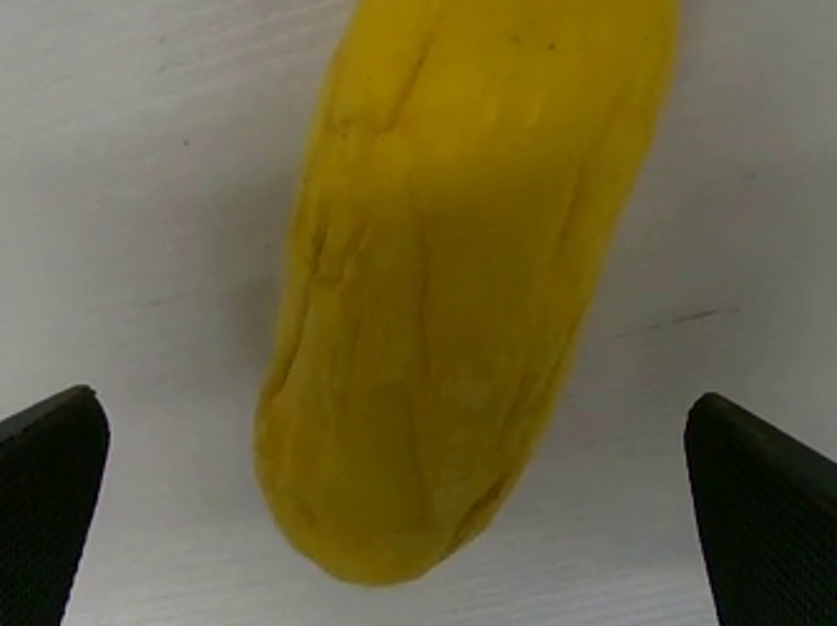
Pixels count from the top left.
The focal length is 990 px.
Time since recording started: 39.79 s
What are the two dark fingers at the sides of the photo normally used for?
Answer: Gripping and picking things up.
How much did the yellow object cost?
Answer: I can't tell its price from the photo.
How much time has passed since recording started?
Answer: 39.79 seconds have passed since recording started.
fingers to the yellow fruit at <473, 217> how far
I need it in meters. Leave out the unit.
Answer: 0.039
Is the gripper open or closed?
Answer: It is open.
